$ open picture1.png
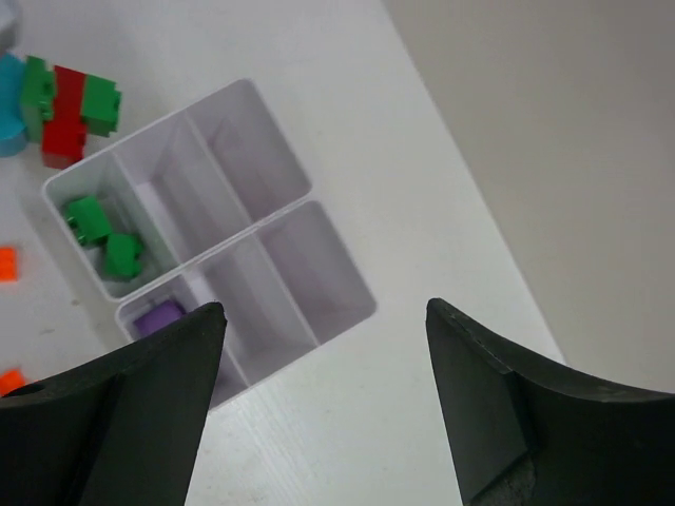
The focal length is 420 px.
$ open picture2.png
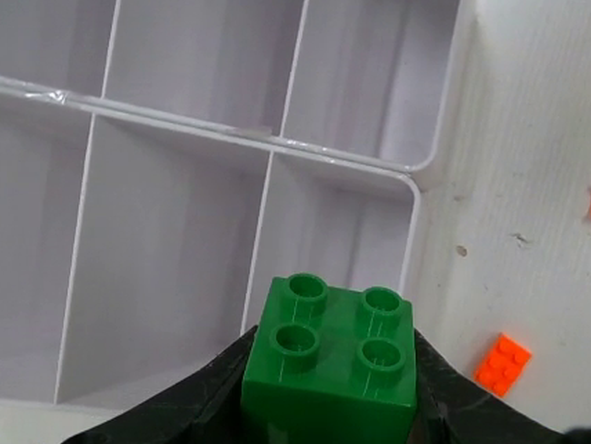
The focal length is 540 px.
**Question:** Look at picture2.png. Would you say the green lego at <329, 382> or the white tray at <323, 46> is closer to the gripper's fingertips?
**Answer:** the green lego

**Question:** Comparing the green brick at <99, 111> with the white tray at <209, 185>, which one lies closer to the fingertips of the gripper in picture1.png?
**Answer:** the white tray

